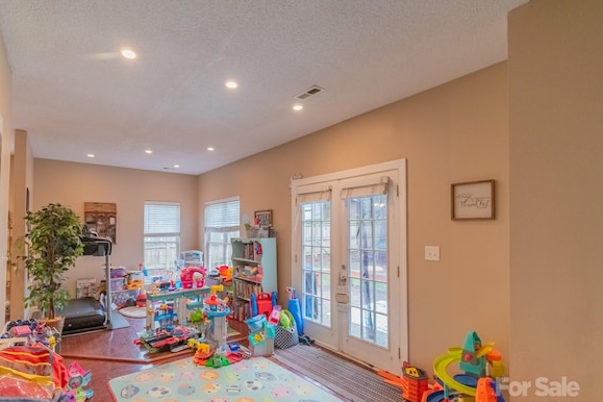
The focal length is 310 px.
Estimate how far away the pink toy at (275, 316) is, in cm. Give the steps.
Endpoints: (277, 305), (273, 325)
True size ~ 26.9 cm
Apparent size = sqrt((277 - 273)**2 + (325 - 305)**2) = 20 px
Distance from the camera = focal length * true size / apparent size = 310 * 26.9 / 20 = 416.9 cm
